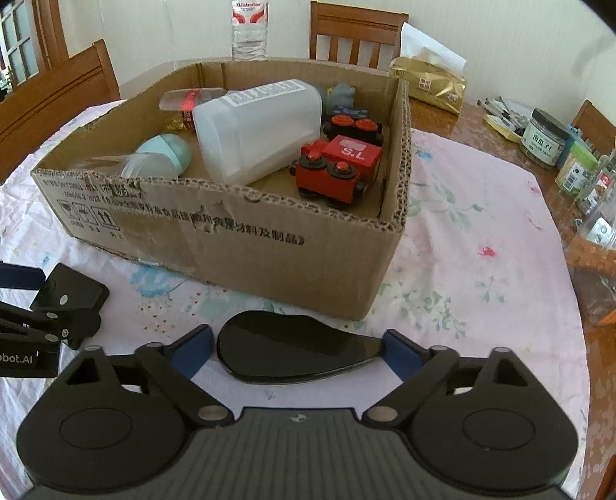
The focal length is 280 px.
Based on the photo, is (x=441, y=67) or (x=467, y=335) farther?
(x=441, y=67)

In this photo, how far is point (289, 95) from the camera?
0.542 ft

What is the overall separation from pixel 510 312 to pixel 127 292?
266 millimetres

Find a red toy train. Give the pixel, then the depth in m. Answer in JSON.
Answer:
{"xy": [339, 169], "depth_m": 0.166}

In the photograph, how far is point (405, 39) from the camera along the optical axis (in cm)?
33.5

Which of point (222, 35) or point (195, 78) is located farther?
point (222, 35)

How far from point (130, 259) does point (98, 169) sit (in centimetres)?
6.9

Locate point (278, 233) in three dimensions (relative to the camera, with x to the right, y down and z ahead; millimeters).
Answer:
(-8, -12, 112)

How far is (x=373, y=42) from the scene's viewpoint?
841 mm

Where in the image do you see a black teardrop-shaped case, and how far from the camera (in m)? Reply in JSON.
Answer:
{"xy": [292, 352], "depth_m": 0.133}

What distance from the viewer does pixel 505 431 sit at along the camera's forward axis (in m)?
0.041

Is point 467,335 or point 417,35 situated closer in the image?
point 467,335

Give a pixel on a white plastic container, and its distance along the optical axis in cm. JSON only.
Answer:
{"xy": [258, 128], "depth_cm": 16.3}

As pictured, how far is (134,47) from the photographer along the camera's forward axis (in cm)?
103.4

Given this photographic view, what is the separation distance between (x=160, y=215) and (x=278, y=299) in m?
0.075

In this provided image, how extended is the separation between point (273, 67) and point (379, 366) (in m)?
0.310

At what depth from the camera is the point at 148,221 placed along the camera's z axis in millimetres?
133

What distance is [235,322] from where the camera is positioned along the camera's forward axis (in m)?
0.145

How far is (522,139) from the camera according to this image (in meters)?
0.319

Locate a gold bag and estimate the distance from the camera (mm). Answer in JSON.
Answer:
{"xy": [427, 87], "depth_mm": 356}

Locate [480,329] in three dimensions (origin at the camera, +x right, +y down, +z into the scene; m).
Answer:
(0.117, 0.042, 0.155)

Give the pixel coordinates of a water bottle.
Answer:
(248,28)
